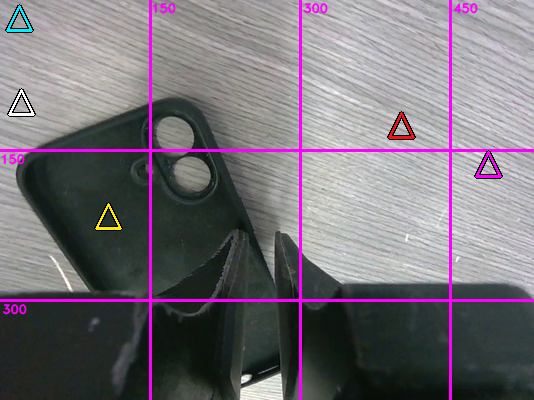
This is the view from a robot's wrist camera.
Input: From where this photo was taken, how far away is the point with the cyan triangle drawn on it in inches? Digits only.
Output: 4.5
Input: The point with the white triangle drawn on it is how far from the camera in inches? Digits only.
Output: 4.9
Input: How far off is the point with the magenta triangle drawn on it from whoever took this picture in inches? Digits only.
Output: 6.0
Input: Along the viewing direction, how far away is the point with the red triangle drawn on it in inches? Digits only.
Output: 5.6
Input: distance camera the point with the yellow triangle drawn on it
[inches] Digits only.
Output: 5.6
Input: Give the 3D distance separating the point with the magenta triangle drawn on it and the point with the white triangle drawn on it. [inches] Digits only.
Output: 8.0
